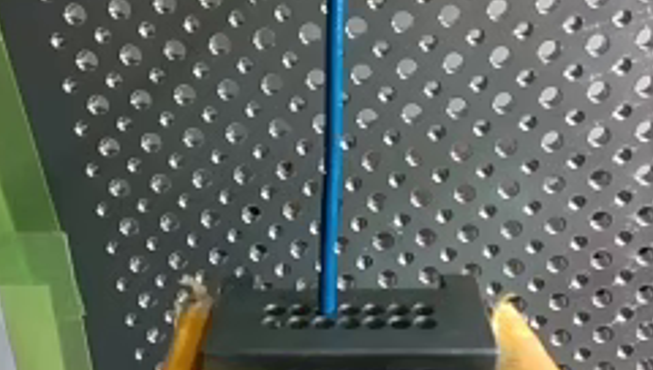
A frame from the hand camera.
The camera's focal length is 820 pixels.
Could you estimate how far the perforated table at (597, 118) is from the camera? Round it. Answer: 36 cm.
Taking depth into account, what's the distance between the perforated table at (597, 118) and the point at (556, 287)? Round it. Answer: 8 cm.
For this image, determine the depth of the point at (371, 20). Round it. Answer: 35 cm.
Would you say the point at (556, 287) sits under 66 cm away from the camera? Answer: Yep.
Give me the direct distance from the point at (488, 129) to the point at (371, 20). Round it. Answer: 7 cm.
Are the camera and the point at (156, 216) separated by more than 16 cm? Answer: Yep.
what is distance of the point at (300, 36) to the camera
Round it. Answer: 36 cm.
